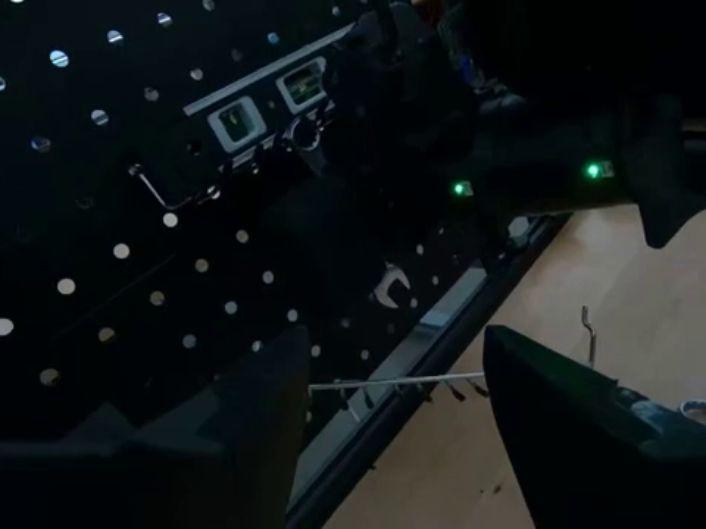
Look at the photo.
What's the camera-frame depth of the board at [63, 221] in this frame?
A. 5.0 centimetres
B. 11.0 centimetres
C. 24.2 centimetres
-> C
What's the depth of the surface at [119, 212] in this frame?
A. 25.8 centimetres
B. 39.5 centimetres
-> A
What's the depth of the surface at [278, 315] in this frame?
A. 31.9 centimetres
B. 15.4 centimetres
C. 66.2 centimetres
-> A
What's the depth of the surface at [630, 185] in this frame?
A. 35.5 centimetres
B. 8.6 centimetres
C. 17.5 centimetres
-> C
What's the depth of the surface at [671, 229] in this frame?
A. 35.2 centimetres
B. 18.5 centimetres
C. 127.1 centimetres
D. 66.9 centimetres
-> B
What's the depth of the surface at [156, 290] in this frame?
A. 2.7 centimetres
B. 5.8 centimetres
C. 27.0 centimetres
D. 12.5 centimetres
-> C
